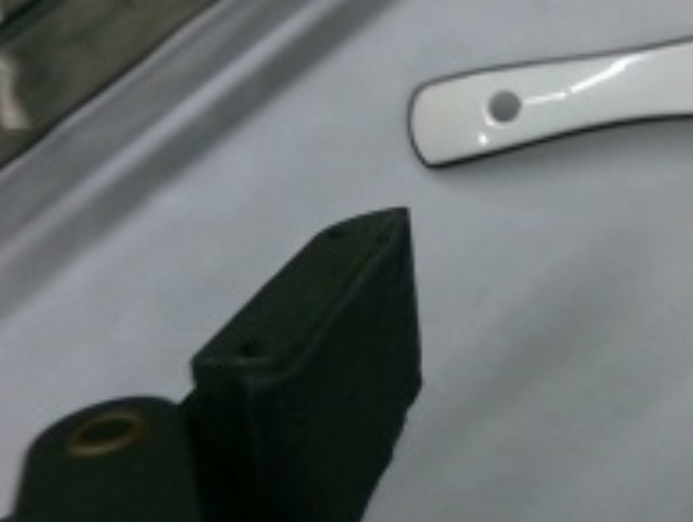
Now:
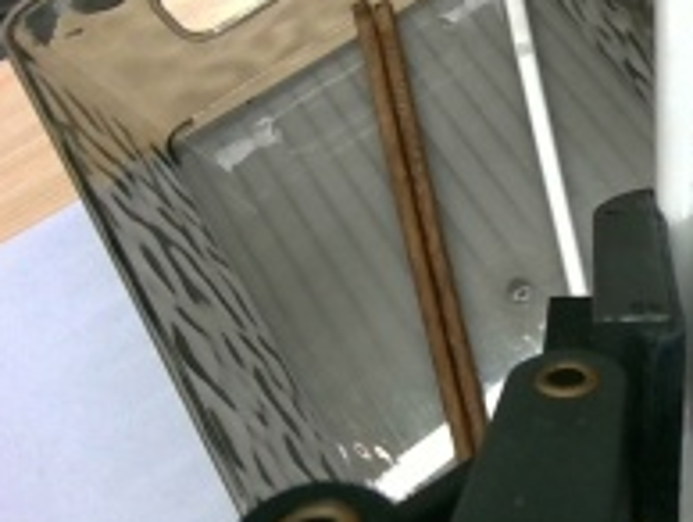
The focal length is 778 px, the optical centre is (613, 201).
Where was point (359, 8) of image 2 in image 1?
out of view
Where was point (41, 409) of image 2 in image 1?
out of view
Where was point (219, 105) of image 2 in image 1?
out of view
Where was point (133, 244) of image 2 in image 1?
out of view
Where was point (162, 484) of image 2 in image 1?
out of view
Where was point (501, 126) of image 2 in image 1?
out of view
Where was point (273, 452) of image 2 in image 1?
out of view
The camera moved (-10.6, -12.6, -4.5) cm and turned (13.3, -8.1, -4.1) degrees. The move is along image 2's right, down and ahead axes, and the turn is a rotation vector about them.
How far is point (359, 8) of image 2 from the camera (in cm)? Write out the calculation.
Same point in image 1: out of view, so can't triangulate
Depth ≈ 28.8 cm
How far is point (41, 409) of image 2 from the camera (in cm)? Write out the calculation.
Same point in image 1: out of view, so can't triangulate
Depth ≈ 24.6 cm
